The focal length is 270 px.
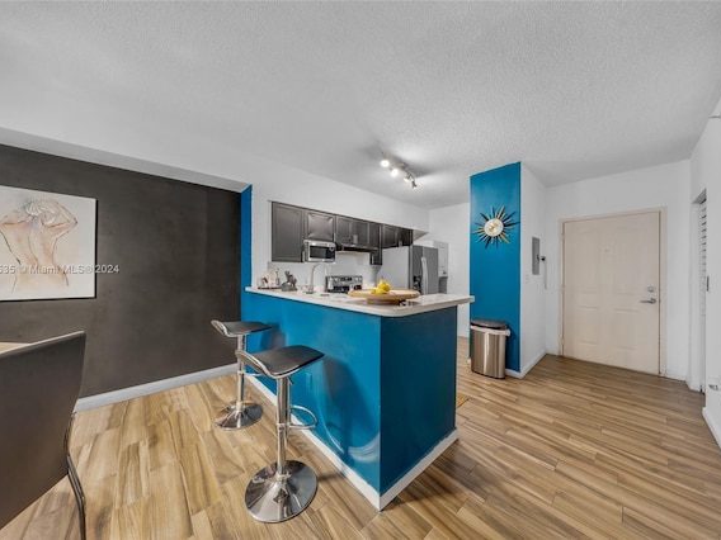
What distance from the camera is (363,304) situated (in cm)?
156

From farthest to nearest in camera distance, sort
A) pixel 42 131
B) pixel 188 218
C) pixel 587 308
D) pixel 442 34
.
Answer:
pixel 587 308 > pixel 188 218 > pixel 42 131 > pixel 442 34

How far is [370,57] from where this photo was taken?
1.69m

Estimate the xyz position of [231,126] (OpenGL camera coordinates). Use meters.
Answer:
(-1.21, 1.37, -2.55)

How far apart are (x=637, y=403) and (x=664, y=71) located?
110 inches

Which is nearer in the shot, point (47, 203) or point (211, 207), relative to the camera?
point (47, 203)

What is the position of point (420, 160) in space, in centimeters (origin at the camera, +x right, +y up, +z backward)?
(73, 132, -321)

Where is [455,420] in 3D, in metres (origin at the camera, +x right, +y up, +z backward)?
(0.74, -1.18, -2.09)

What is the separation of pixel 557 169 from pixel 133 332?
17.1 feet

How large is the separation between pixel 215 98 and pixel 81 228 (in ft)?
5.62

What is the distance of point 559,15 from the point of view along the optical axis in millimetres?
1389

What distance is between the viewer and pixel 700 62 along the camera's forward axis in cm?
166

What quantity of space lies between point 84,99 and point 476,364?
463 cm

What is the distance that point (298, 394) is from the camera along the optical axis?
2.19m

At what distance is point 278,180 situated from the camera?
11.1 ft

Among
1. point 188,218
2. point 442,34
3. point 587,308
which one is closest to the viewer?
point 442,34

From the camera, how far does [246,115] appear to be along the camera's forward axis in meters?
2.37

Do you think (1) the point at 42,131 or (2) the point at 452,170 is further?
(2) the point at 452,170

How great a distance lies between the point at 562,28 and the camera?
1.46 meters

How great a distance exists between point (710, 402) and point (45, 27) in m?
5.35

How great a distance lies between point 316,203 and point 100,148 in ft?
7.10

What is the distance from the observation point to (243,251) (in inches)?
131

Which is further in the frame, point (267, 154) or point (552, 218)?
point (552, 218)
